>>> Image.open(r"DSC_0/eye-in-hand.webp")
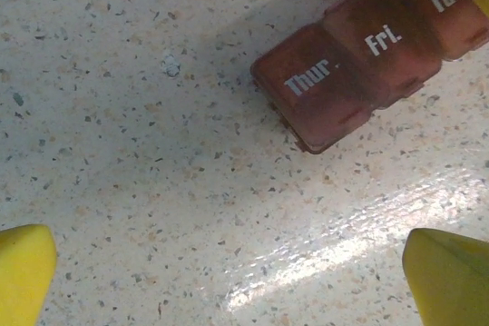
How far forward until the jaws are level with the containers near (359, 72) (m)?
0.046m
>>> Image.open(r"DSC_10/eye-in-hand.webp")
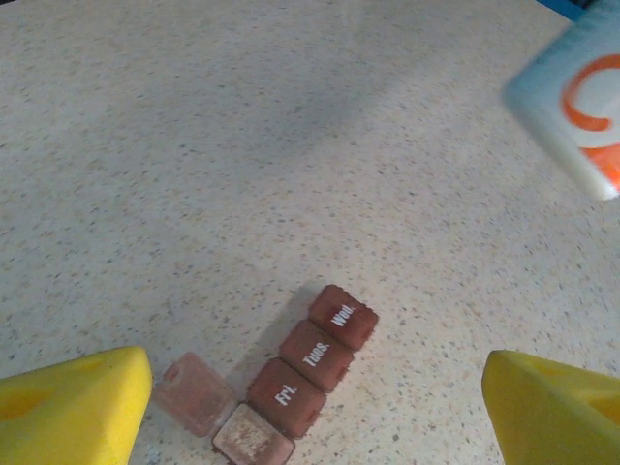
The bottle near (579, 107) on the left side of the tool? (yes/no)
no
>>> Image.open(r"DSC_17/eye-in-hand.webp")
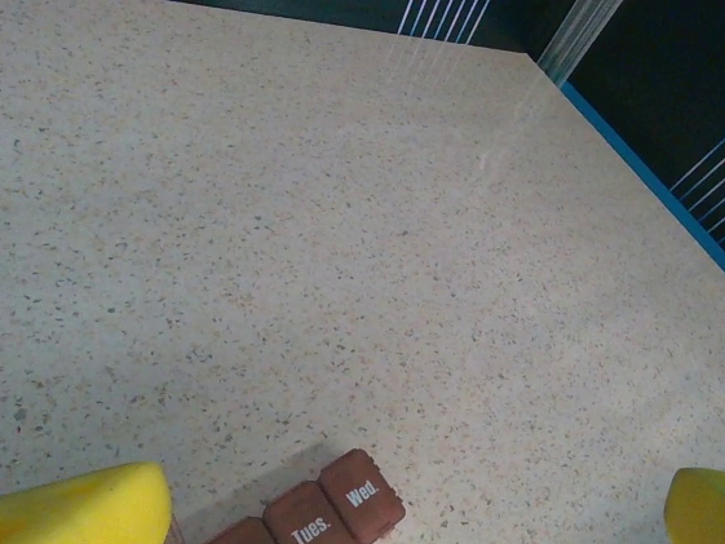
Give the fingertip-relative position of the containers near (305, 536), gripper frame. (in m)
0.046m left, then 0.107m down, then 0.075m forward
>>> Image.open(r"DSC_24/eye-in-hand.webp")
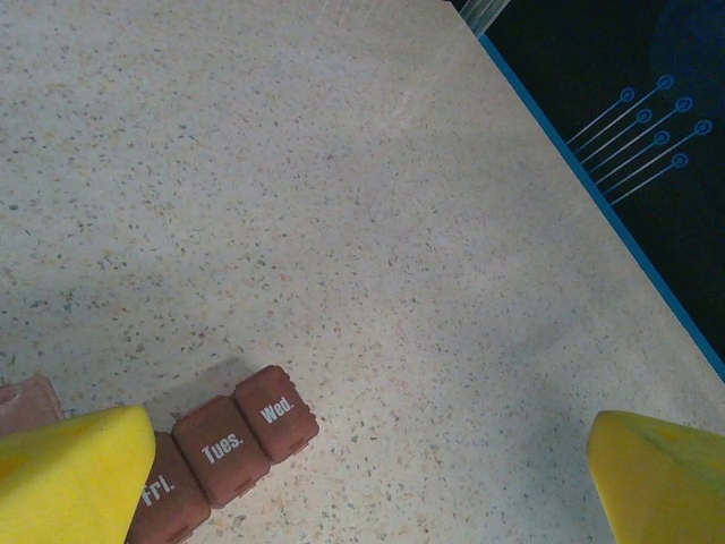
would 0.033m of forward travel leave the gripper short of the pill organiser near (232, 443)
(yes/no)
yes
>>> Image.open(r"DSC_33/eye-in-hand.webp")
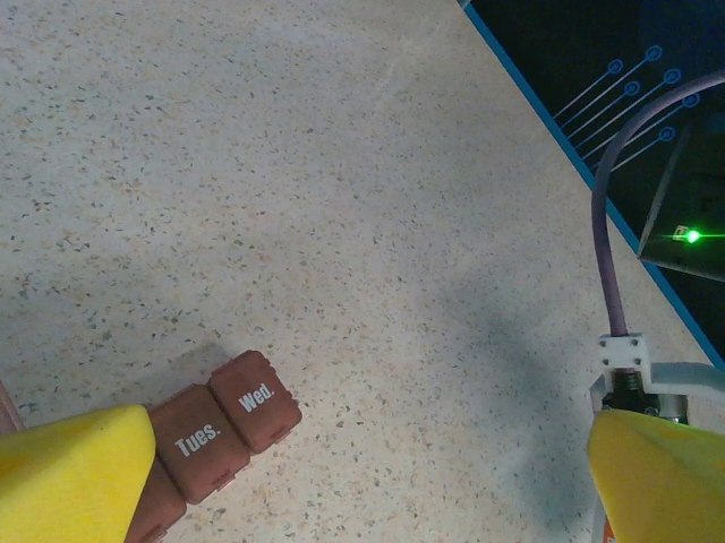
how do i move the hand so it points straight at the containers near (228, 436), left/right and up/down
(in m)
0.056m left, then 0.066m down
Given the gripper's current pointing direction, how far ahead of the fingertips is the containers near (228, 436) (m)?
0.058m
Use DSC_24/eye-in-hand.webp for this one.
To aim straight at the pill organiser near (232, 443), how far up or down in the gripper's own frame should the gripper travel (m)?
0.075m down
